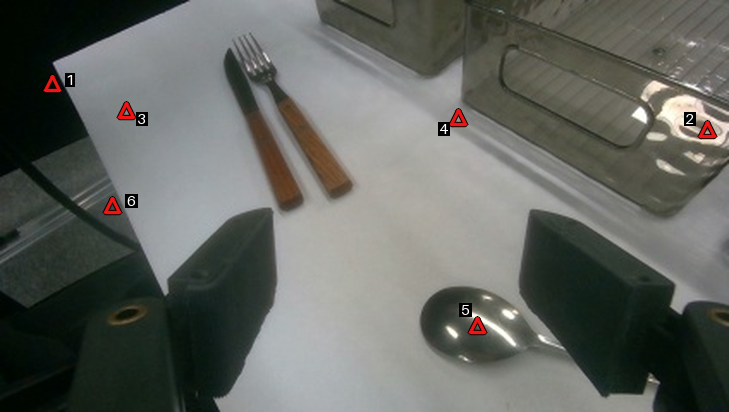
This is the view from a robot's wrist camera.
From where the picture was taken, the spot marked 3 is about 32.6 centimetres away.
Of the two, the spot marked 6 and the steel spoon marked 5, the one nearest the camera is the steel spoon marked 5.
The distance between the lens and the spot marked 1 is 103.6 centimetres.
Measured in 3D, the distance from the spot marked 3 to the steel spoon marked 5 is 33.3 centimetres.
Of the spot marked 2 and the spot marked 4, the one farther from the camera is the spot marked 4.
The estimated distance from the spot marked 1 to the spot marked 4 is 124.7 centimetres.
